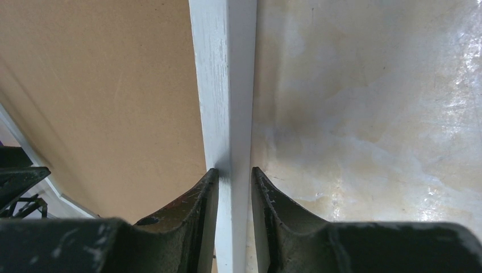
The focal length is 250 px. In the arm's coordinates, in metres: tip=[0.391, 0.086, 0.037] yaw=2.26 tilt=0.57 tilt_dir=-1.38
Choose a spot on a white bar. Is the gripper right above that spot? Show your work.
White bar: pixel (223, 18)
Going straight down, the gripper lands at: (234, 172)
Error right in the image ≈ -0.005 m
Error up in the image ≈ 0.084 m
Image right, in the arm's axes = (cos(yaw), sin(yaw)) = (cos(2.26), sin(2.26)) = (-0.636, 0.772)
Image up, in the arm's axes = (-sin(yaw), cos(yaw)) = (-0.772, -0.636)
Move = error right × image right + error up × image up = -0.005 × (-0.636, 0.772) + 0.084 × (-0.772, -0.636) = (-0.062, -0.057) m
New position = tip + move = (0.391, 0.086) + (-0.062, -0.057) = (0.329, 0.029) m
Length of the move = √((-0.062)² + (-0.057)²) = 0.084 m
Lined up (within 0.02 m)? 0.084 ≥ 0.02, so no
